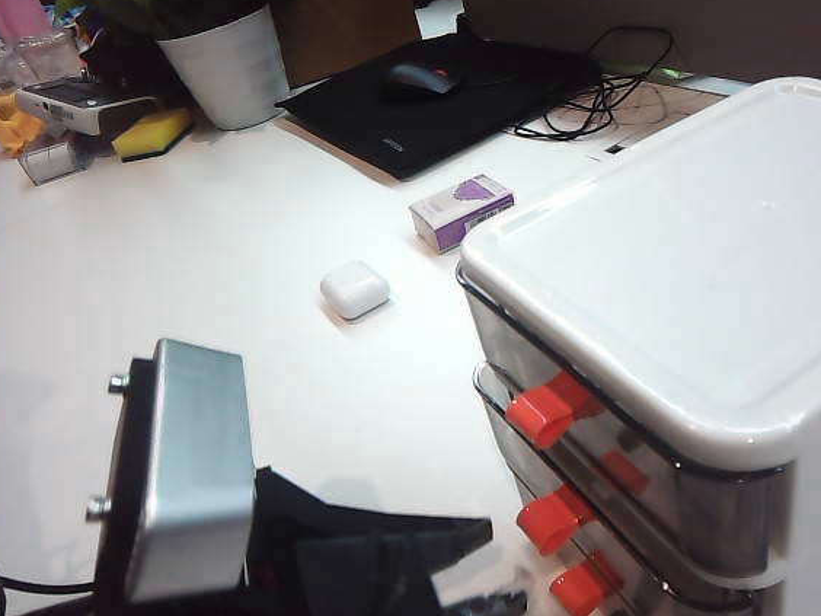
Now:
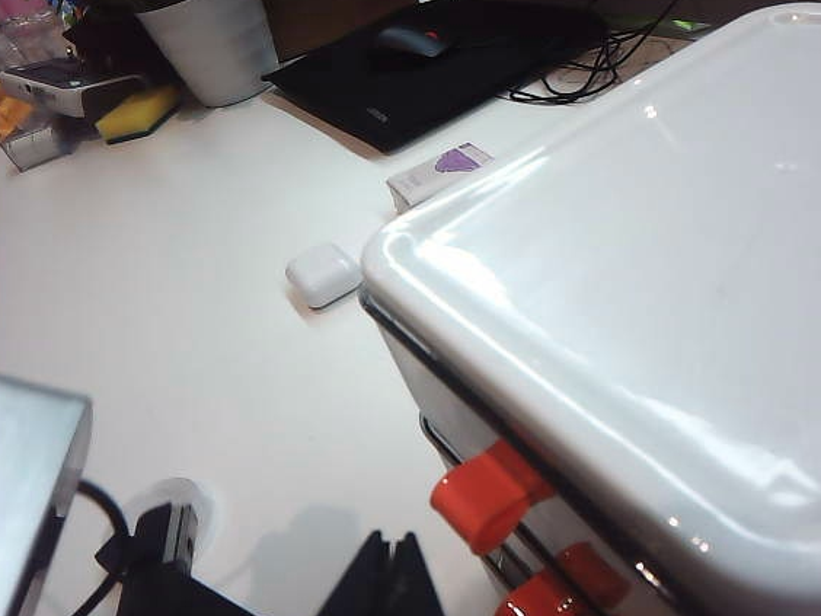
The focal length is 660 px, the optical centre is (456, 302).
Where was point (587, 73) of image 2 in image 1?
[585, 113]
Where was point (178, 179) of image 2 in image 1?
[199, 198]
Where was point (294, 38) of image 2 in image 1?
[304, 68]
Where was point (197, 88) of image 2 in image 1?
[211, 111]
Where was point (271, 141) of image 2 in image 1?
[288, 165]
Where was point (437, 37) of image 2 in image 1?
[446, 74]
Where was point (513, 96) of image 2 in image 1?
[517, 132]
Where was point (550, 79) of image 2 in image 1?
[551, 117]
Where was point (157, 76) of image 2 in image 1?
[172, 99]
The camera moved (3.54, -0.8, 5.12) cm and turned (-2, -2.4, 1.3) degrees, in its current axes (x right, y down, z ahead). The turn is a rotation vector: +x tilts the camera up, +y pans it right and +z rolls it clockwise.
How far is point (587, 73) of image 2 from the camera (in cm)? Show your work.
In image 1: (585, 113)
Lens distortion: small
With the camera's turn undone = (585, 113) rotated by (2, 2.4, -1.3) degrees = (611, 83)
Shift in x = 611 - 587 = 24 px
Pixels from centre = 611 - 456 = 155 px
Depth = (focal length * move right - pixels from centre * move ahead) / shift = (660 * 3.54 - 155 * 5.12) / 24 = (2336.4 - 793.6) / 24 = 1542.8 / 24 = 64.3 cm
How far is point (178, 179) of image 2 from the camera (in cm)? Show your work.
In image 1: (199, 198)
Lens distortion: small
With the camera's turn undone = (199, 198) rotated by (2, 2.4, -1.3) degrees = (226, 182)
Shift in x = 226 - 178 = 48 px
Pixels from centre = 226 - 456 = -230 px
Depth = (focal length * move right - pixels from centre * move ahead) / shift = (660 * 3.54 - (-230) * 5.12) / 48 = (2336.4 - (-1177.6)) / 48 = 3514 / 48 = 73.2 cm
